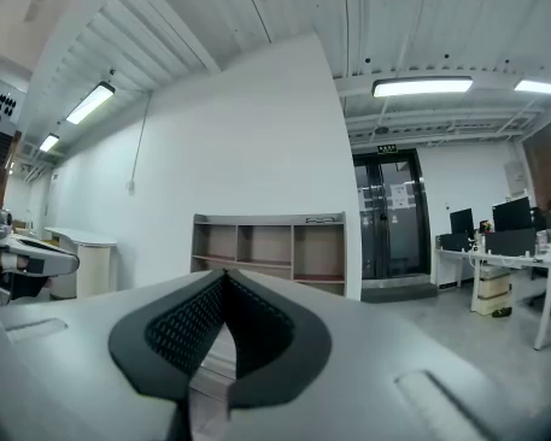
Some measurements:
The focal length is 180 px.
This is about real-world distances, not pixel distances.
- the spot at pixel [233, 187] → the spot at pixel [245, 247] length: 0.400 m
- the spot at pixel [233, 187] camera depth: 1.165 m
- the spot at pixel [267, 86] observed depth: 1.153 m
